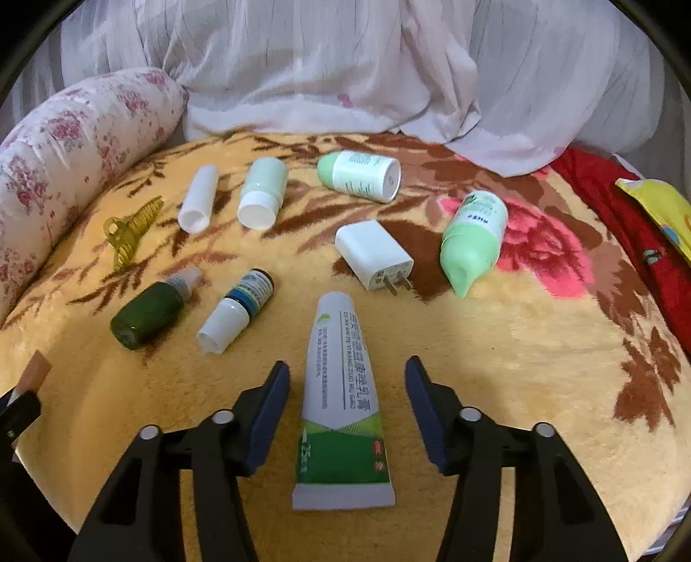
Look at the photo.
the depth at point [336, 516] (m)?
0.075 m

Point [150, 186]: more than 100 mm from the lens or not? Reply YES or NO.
YES

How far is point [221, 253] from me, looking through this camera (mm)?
211 mm

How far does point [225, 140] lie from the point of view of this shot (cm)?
42.1 cm

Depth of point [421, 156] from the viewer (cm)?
36.1 cm

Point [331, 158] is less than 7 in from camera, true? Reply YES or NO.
NO

